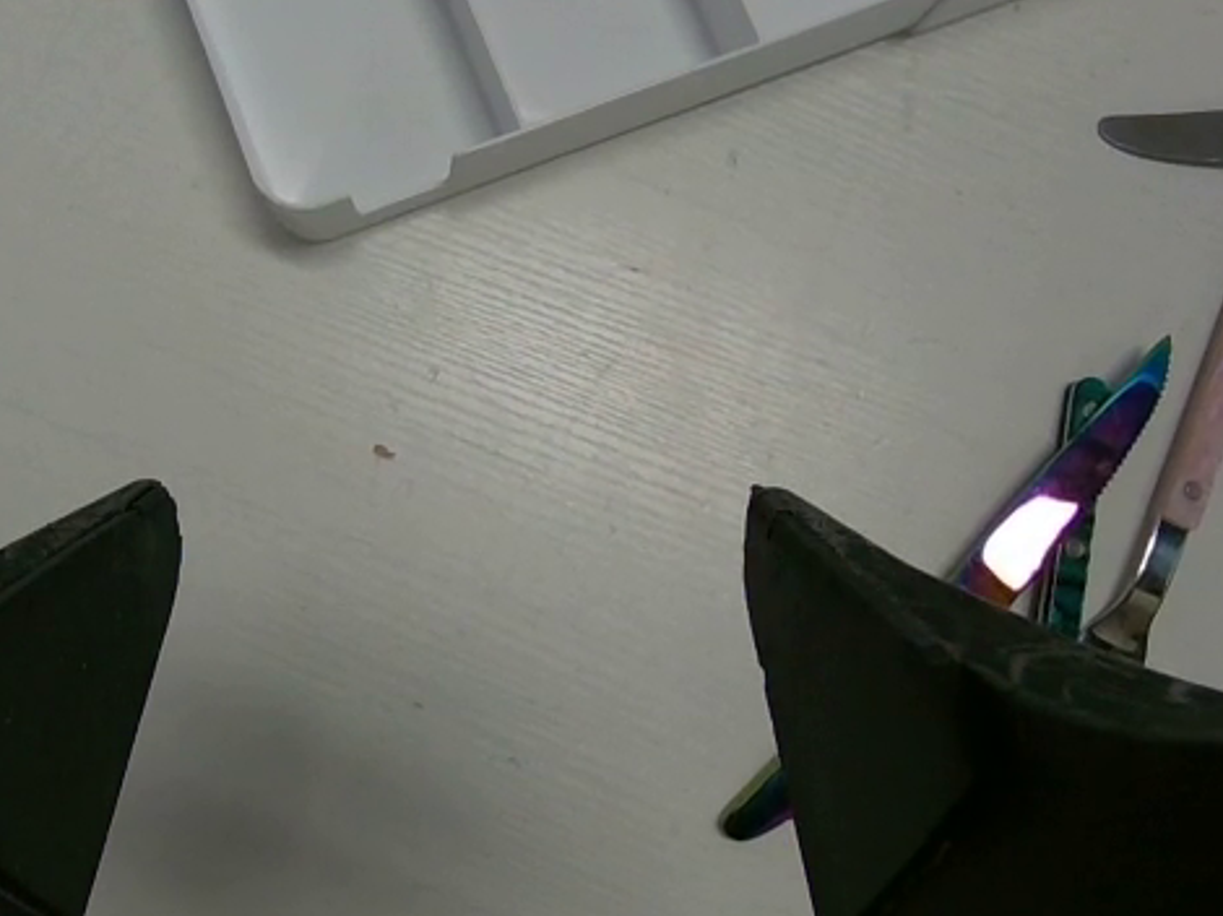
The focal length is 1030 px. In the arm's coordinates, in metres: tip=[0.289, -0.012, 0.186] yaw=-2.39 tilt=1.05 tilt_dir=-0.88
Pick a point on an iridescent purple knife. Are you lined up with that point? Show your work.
Iridescent purple knife: at (1008, 558)
Going straight down, the gripper lands at: (421, 536)
Offset right in the image ≈ 0.188 m
Offset up in the image ≈ -0.006 m
Image right, in the arm's axes = (cos(yaw), sin(yaw)) = (cos(-2.39), sin(-2.39)) = (-0.731, -0.683)
Image up, in the arm's axes = (-sin(yaw), cos(yaw)) = (0.683, -0.731)
Move = offset right * image right + offset up * image up = 0.188 * (-0.731, -0.683) + (-0.006) * (0.683, -0.731) = (-0.142, -0.124) m
Target = tip + move = (0.289, -0.012) + (-0.142, -0.124) = (0.147, -0.136) m
Distance to move = sqrt((-0.142)^2 + (-0.124)^2) = 0.189 m
Lined up (within 0.02 m)? 0.189 >= 0.02, so no
